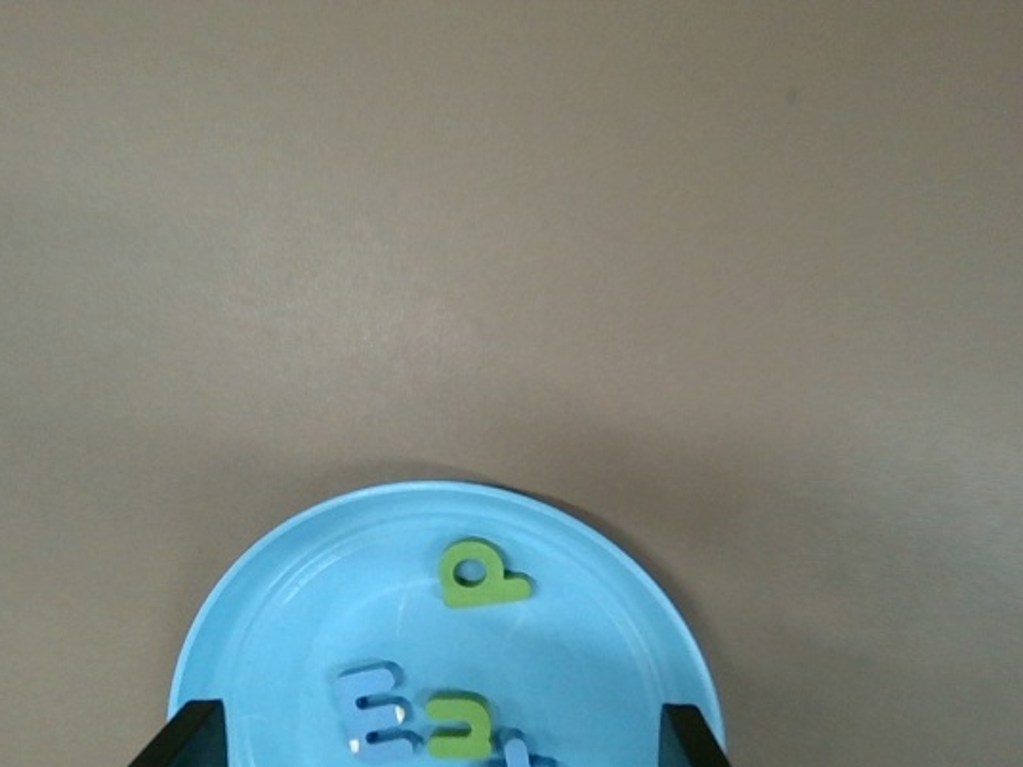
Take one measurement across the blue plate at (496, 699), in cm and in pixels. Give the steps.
Real span ~ 19.2 cm
Opposite edges: (170, 699), (716, 699)
Span in the image = 716 - 170 = 546 px
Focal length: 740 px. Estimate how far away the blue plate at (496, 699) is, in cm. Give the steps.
Depth = focal length * real span / span in the image = 740 * 19.2 / 546 = 26.0 cm
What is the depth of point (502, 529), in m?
0.264
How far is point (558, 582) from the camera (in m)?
0.268
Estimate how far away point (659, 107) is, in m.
0.259
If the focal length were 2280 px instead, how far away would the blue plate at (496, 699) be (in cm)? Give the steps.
Depth = focal length * real span / span in the image = 2280 * 19.2 / 546 = 80.2 cm
